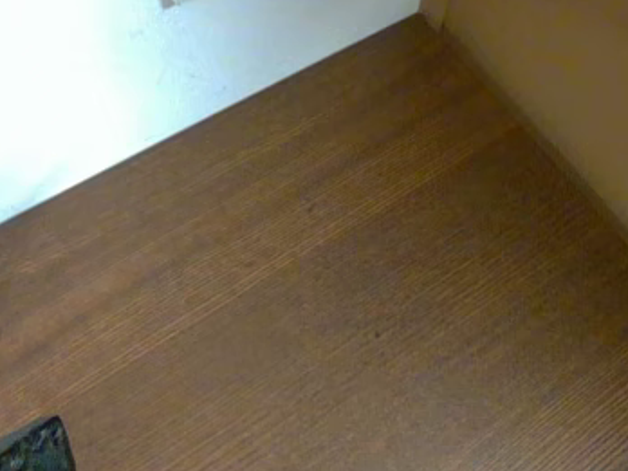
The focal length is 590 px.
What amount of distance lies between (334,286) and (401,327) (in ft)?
0.190

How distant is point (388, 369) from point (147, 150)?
25.7 centimetres

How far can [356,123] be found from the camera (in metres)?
0.494

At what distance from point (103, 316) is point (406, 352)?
0.716 feet

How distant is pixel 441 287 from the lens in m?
0.437

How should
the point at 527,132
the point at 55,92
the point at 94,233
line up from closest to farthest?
the point at 55,92 < the point at 94,233 < the point at 527,132

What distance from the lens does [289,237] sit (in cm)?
45.3

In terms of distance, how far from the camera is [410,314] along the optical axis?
1.407 feet

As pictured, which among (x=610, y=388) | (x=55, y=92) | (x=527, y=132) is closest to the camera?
(x=55, y=92)

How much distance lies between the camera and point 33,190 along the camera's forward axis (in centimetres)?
44.8

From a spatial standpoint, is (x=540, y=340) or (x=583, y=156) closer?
(x=540, y=340)

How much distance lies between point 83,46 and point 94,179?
13.1cm

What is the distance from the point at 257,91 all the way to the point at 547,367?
0.320 meters

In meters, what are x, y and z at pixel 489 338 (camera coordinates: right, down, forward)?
(0.130, 0.075, 0.423)

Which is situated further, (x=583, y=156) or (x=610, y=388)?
(x=583, y=156)

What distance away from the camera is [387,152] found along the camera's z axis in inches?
19.02

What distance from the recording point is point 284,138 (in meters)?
0.487

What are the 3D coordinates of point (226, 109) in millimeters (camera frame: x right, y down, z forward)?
(-72, -106, 498)

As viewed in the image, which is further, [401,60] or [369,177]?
[401,60]

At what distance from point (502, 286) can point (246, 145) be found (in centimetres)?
23.3

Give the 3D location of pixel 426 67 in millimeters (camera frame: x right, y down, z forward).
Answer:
(102, -150, 519)

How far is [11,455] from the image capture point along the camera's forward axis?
8.3 cm

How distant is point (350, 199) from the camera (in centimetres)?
46.6
